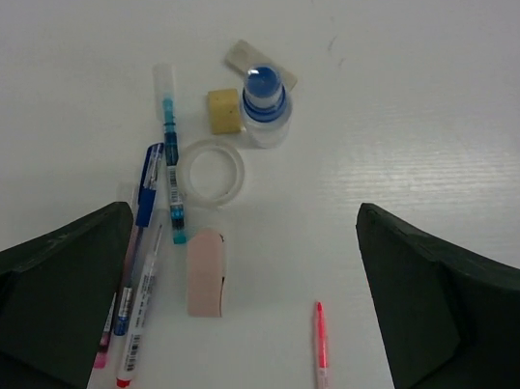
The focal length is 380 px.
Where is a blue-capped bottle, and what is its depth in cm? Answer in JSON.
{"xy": [266, 97], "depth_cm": 17.3}
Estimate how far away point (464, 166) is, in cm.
28.0
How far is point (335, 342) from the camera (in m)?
0.28
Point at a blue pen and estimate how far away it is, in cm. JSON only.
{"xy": [162, 71], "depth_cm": 29.9}
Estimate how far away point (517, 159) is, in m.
0.28
